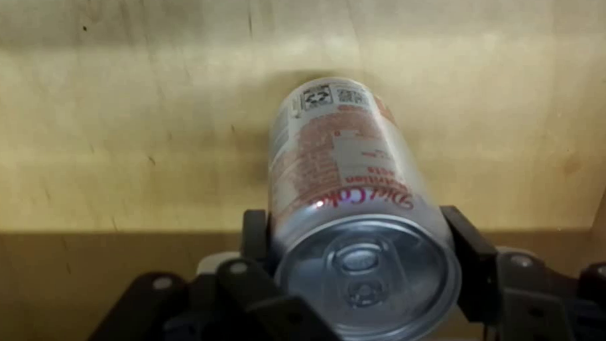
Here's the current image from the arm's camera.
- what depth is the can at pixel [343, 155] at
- 159 millimetres
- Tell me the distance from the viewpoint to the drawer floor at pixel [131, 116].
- 242 millimetres
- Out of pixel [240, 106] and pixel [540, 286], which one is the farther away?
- Pixel [240, 106]
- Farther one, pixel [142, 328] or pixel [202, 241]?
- Pixel [202, 241]
